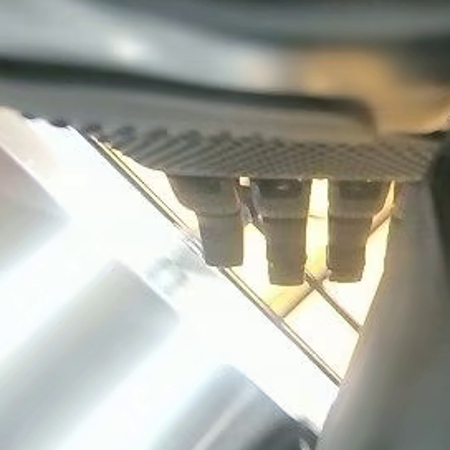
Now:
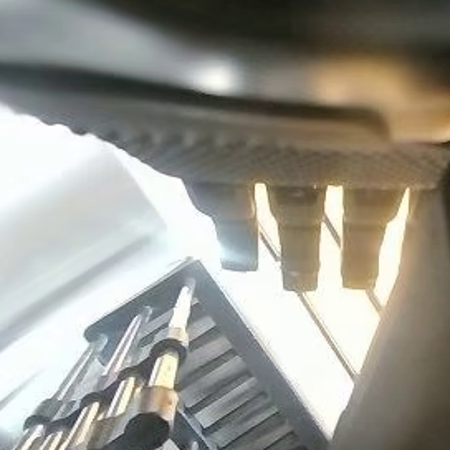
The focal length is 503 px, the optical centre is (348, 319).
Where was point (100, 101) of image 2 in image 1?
on the gripper
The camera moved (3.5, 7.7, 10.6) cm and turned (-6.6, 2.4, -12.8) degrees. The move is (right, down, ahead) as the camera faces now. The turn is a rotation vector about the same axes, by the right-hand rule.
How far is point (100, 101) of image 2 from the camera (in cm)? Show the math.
Match in image 1: it moves with the camera, so can't triangulate
Depth by eye ≈ 5.1 cm
